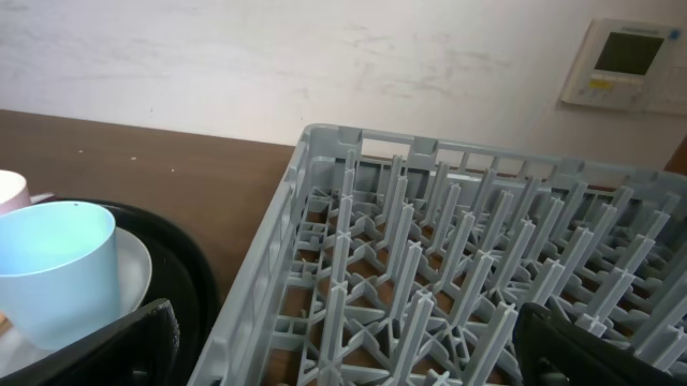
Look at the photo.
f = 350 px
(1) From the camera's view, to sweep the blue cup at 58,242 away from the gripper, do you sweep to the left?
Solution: yes
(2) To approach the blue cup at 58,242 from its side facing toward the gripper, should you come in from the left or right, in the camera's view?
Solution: right
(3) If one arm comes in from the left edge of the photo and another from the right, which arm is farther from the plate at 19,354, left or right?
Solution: right
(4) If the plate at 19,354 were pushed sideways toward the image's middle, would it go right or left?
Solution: right
